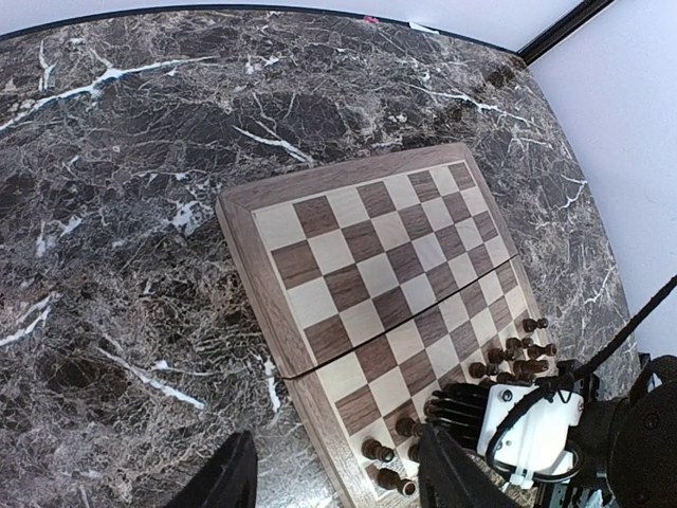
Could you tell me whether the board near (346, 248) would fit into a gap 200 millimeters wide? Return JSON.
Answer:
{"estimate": true}
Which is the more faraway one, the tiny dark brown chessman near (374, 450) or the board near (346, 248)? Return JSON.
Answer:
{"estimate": "board"}
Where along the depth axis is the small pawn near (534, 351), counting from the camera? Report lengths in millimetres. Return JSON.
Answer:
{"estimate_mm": 337}
